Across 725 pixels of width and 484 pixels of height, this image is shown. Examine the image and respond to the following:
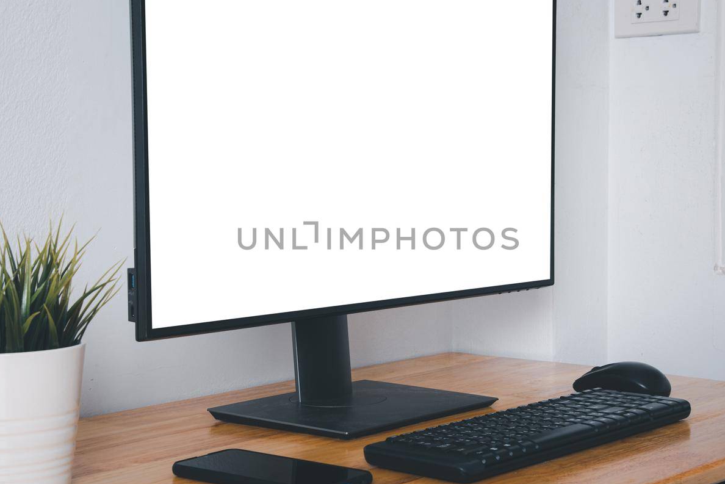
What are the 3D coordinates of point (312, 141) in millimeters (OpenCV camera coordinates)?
(-55, -112, 1053)

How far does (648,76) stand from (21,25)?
102cm

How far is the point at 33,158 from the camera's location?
1105mm

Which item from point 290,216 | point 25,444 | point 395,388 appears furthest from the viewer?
point 395,388

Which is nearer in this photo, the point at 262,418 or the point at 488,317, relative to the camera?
the point at 262,418

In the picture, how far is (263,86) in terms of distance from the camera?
1005 mm

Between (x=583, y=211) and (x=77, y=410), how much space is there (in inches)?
40.7

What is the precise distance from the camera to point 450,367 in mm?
1506

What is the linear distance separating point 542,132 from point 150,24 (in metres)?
0.64

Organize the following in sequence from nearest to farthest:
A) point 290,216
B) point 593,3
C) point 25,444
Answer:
point 25,444, point 290,216, point 593,3

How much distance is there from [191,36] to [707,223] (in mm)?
975

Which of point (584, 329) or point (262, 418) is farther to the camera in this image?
point (584, 329)

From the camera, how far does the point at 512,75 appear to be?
1.29 m

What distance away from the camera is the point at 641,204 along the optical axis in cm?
163

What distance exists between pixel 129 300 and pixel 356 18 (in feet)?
1.39

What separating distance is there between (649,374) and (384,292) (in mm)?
353

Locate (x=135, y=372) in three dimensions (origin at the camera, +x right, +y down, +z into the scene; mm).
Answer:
(-288, 165, 1212)

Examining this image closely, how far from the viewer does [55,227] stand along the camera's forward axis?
1128 millimetres

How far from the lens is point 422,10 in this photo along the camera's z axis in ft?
3.84

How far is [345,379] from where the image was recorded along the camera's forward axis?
118 cm

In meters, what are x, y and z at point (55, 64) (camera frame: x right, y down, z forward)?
(-0.36, -0.21, 1.12)

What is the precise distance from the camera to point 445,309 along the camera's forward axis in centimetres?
168

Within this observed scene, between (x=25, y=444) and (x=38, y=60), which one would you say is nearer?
(x=25, y=444)
